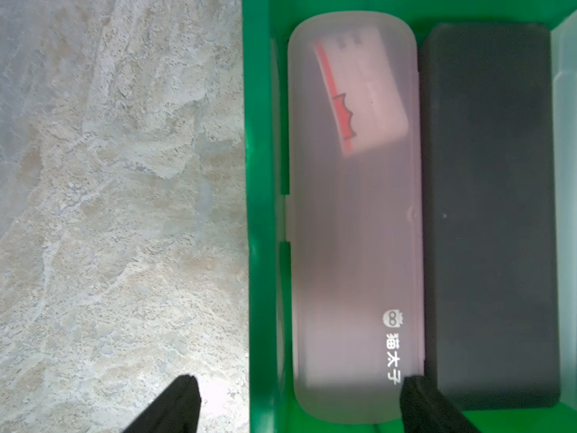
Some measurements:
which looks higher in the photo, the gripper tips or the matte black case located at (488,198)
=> the matte black case located at (488,198)
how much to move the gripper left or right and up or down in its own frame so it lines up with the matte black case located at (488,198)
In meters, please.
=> right by 0.100, then up by 0.042
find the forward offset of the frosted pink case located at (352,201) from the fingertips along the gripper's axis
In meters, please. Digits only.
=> 0.073
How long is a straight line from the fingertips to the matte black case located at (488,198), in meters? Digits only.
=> 0.130
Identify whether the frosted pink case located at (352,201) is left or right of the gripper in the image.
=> right
